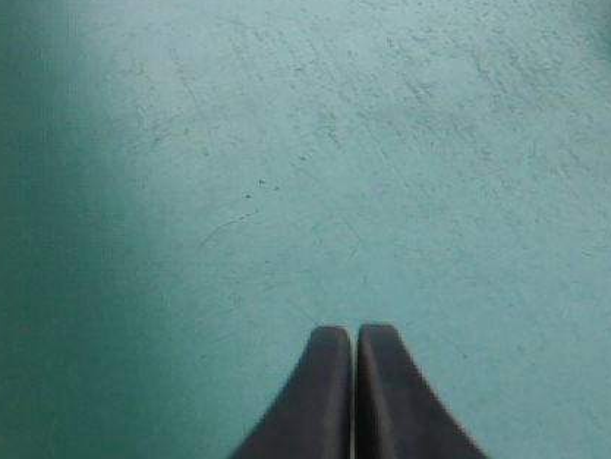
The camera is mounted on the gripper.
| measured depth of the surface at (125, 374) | 31.6cm. |
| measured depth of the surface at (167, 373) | 31.5cm. |
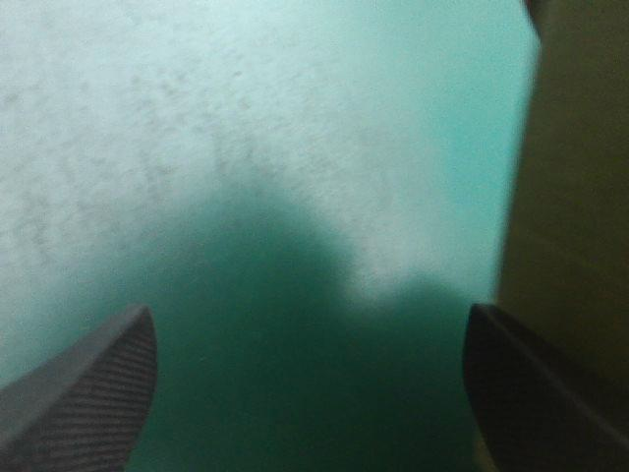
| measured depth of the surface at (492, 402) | 10.4cm. |
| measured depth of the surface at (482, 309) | 11.2cm. |
